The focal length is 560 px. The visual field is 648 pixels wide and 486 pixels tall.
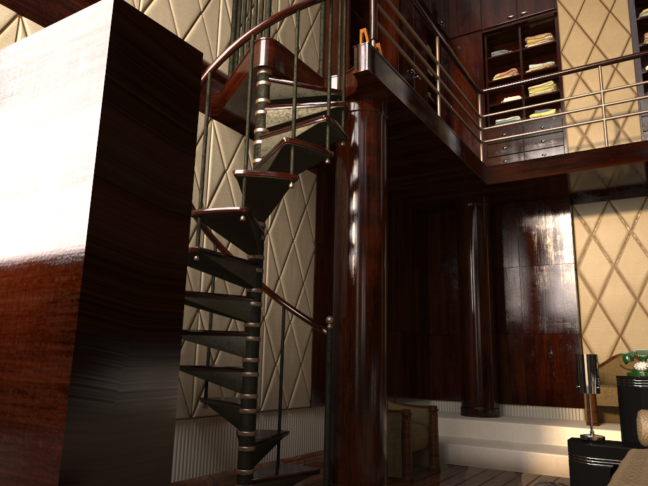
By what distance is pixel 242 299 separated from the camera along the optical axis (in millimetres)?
2692

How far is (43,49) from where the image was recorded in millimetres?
1488

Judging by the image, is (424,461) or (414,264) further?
(414,264)

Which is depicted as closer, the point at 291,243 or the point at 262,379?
the point at 262,379

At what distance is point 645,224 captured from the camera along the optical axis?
187 inches

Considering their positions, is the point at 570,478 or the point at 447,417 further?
the point at 447,417

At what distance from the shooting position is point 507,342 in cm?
505

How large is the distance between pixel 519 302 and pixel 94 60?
177 inches

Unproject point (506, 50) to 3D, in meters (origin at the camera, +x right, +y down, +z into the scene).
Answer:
(1.90, -2.00, 5.84)

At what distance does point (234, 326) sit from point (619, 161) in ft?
10.2

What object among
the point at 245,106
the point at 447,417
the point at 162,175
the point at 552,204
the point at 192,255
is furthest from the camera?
the point at 552,204

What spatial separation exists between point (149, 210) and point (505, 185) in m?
3.93

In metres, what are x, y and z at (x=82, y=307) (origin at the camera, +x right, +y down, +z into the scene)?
(-0.52, 0.14, 1.21)

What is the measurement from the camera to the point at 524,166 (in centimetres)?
462

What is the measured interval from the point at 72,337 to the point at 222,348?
4.98 feet

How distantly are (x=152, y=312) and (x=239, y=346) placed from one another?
4.44 feet

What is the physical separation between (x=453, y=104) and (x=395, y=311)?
8.05 ft

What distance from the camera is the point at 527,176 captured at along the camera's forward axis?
4.60 meters

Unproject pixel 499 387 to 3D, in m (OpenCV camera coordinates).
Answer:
(1.57, 1.29, 5.01)

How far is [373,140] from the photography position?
3.23 metres

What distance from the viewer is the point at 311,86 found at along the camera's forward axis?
10.00 ft

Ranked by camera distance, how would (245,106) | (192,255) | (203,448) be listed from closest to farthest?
(192,255) → (203,448) → (245,106)

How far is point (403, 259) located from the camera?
509 cm
